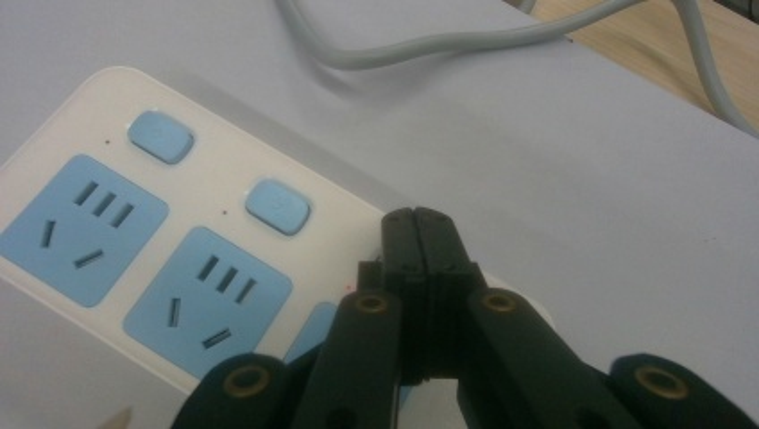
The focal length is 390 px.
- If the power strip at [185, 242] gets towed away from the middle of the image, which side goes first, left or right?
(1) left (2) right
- 1
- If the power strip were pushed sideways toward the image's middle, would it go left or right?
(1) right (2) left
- 1
